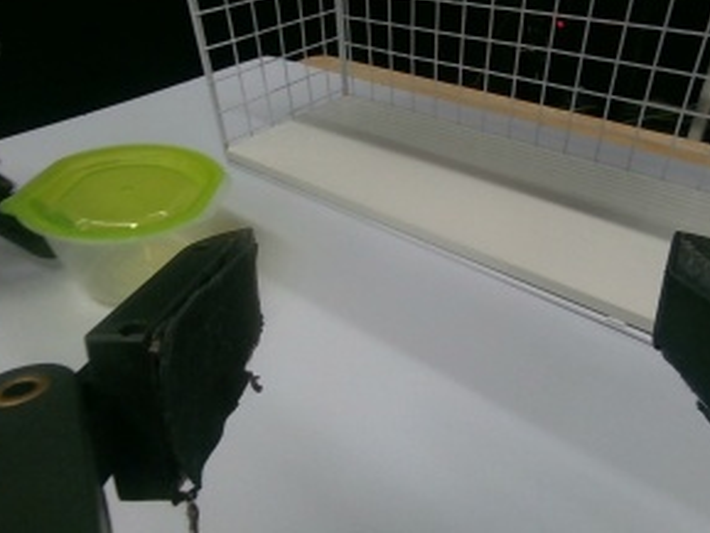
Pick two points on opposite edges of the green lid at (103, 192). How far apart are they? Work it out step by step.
Actual span ≈ 10.7 cm
Opposite edges: (18, 192), (214, 192)
Apparent span = 214 − 18 = 196 px
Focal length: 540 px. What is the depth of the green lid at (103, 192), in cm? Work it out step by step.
Distance = focal length × actual span / apparent span = 540 × 10.7 / 196 = 29.5 cm
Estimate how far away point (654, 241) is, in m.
0.332
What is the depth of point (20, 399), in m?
0.061
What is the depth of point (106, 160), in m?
0.326
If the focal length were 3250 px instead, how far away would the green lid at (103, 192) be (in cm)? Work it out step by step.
Distance = focal length × actual span / apparent span = 3250 × 10.7 / 196 = 177.4 cm
